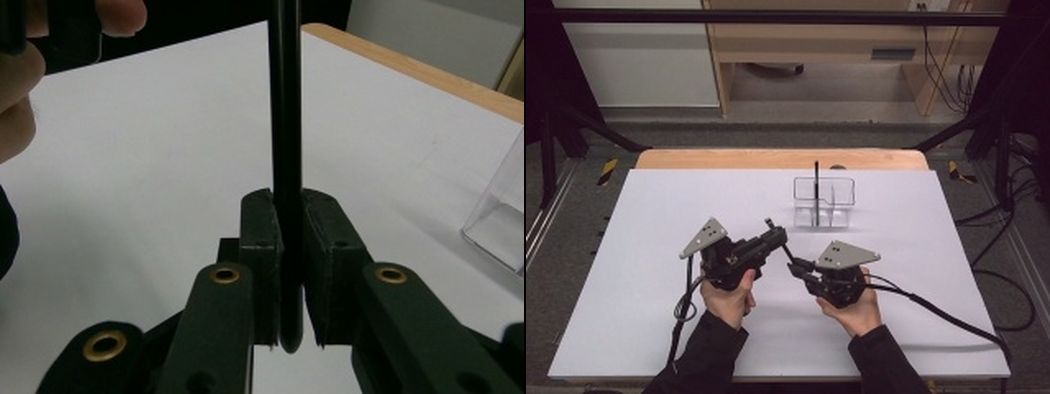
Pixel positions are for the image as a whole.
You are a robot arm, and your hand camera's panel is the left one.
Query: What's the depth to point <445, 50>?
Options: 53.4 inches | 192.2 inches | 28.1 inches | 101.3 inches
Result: 53.4 inches
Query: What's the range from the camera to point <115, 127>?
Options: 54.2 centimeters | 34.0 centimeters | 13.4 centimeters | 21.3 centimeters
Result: 34.0 centimeters
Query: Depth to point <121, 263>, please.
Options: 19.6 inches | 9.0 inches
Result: 9.0 inches
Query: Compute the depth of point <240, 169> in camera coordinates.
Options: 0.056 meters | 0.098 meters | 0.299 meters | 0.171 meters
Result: 0.299 meters
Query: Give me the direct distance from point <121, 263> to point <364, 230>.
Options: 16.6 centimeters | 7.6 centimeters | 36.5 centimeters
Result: 16.6 centimeters
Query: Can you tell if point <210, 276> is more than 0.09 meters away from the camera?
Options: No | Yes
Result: No
